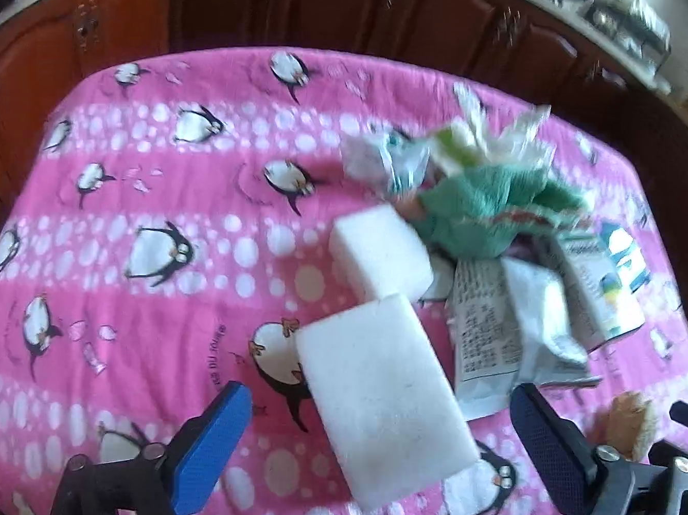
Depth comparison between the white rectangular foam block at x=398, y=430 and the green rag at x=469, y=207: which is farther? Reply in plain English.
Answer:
Ranking the white rectangular foam block at x=398, y=430 and the green rag at x=469, y=207 by depth, the farther comes out as the green rag.
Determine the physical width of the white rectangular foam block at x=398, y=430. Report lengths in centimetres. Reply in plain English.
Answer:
The white rectangular foam block at x=398, y=430 is approximately 5.6 centimetres in width.
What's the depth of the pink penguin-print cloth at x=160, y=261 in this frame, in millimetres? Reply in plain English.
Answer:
In this image, the depth of the pink penguin-print cloth at x=160, y=261 is roughly 167 millimetres.
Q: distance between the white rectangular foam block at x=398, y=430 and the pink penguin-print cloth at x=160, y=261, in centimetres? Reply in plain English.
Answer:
distance from the white rectangular foam block at x=398, y=430 to the pink penguin-print cloth at x=160, y=261 is roughly 17.4 centimetres
